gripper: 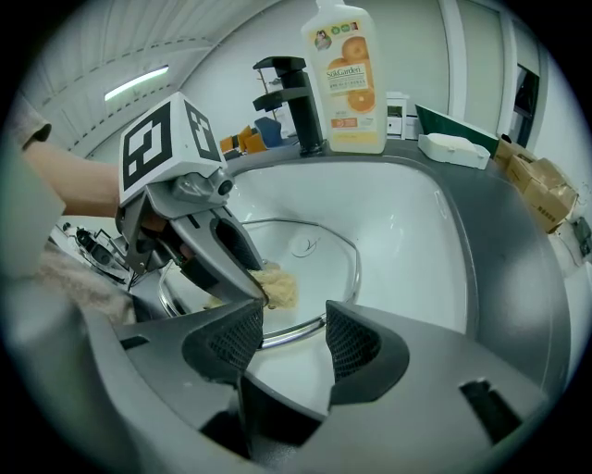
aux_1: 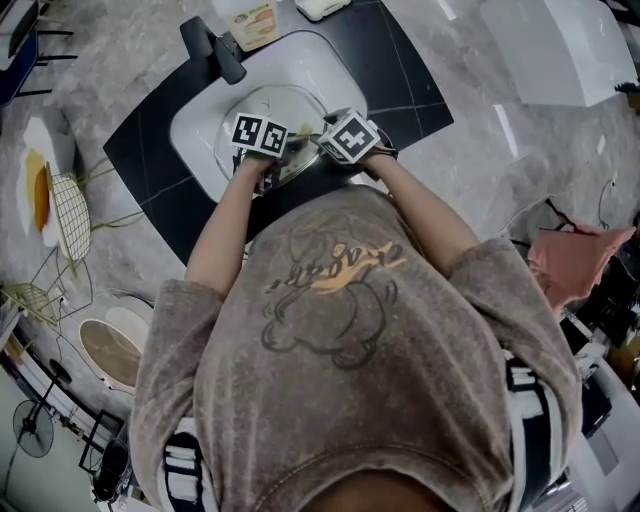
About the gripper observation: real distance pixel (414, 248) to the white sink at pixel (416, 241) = 0.4 inches
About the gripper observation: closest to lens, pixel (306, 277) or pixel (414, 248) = pixel (414, 248)
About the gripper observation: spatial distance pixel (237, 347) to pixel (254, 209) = 13.5 inches
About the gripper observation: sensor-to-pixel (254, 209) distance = 14.6 inches
